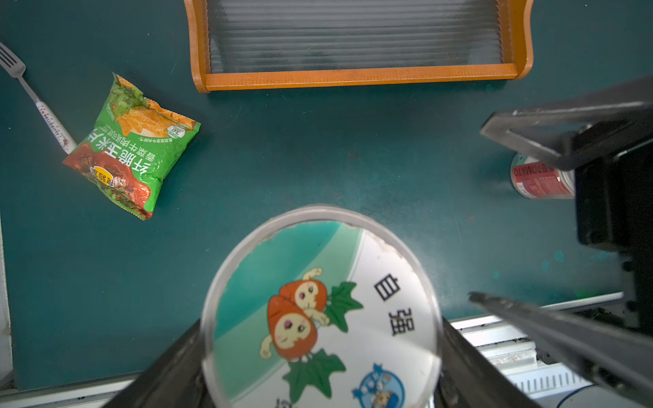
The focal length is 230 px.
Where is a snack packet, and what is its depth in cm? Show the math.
Location: (134, 155)
Opposite edges: (104, 193), (157, 102)
Span in the image = sqrt((157 - 104)^2 + (193 - 102)^2) = 105 px
True span: about 13.1 cm
Distance = focal length * true span / span in the image = 230 * 13.1 / 105 = 28.7 cm
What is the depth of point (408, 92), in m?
0.362
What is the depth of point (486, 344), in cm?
35.9
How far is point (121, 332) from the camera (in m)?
0.323
